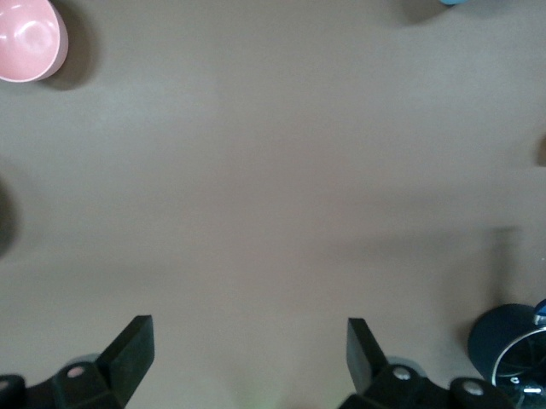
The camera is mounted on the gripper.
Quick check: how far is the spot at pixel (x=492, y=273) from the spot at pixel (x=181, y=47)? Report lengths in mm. 649 mm or so.
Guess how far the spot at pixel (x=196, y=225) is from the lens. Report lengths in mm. 566 mm, roughly.
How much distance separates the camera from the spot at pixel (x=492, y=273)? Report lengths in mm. It's 580 mm away.
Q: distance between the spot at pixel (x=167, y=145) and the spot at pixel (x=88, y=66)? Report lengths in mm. It comes to 171 mm.
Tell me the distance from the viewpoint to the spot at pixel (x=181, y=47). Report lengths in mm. It's about 507 mm away.
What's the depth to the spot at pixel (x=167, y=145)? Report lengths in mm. The depth is 539 mm.
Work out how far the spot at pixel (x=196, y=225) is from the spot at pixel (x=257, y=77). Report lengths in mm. Approximately 262 mm.
